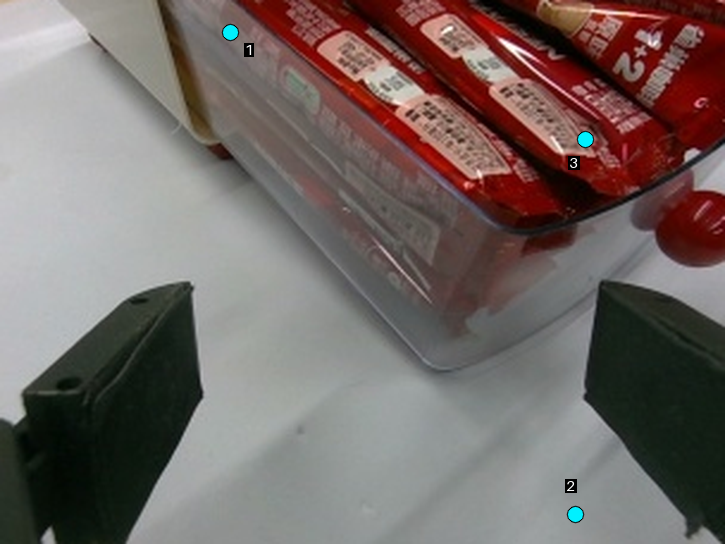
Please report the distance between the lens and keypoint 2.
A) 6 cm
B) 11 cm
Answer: B
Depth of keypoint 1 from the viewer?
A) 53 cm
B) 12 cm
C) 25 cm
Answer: B
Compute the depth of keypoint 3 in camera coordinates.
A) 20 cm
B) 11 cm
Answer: B
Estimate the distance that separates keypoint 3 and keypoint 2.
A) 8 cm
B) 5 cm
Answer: A
